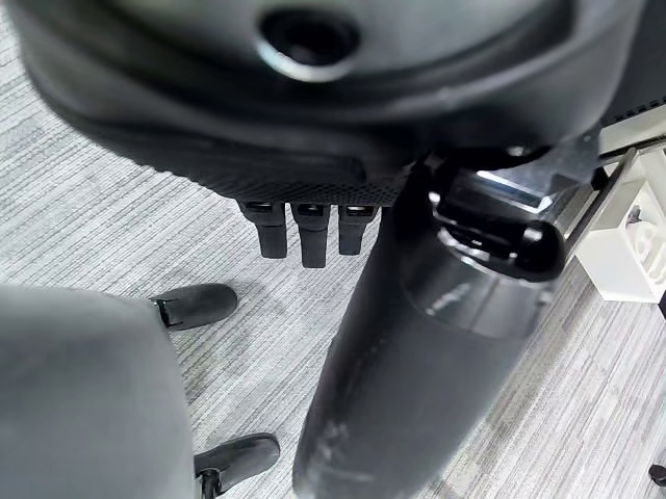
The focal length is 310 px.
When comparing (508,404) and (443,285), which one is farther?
(508,404)

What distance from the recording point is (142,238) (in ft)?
1.756

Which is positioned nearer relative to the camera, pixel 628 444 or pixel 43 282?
pixel 43 282

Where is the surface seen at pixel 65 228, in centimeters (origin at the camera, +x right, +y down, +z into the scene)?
(-44.9, -5.3, 49.9)

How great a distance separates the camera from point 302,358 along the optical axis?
0.627 m

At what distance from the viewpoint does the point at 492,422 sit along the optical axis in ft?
2.540

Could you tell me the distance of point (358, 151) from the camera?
0.188 ft

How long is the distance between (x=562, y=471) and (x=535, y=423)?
0.190m

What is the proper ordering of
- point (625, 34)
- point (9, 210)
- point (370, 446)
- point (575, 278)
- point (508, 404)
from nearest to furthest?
point (625, 34) < point (370, 446) < point (9, 210) < point (508, 404) < point (575, 278)

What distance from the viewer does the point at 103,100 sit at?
0.160 ft

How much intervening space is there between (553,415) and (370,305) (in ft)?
3.418

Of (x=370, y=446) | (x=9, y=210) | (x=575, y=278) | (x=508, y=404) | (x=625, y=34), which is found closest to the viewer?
(x=625, y=34)

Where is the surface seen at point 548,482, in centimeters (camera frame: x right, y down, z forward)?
(54.1, 59.7, 84.7)

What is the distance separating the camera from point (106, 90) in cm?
4.8

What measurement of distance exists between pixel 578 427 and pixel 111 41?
47.31 inches

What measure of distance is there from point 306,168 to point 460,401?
0.056 m

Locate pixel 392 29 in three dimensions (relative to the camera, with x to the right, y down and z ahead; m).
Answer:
(0.006, -0.030, 0.040)

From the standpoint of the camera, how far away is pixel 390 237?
0.065 metres

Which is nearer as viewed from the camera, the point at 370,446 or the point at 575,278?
the point at 370,446

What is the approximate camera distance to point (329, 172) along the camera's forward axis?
63 millimetres

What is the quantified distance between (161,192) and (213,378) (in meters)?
0.340

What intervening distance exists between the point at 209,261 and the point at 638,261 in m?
1.014

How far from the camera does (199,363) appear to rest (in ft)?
1.832
